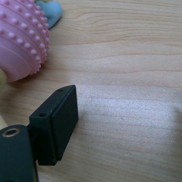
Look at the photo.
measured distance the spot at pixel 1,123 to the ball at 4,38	41 mm
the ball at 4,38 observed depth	87 mm
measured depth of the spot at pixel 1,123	87 mm
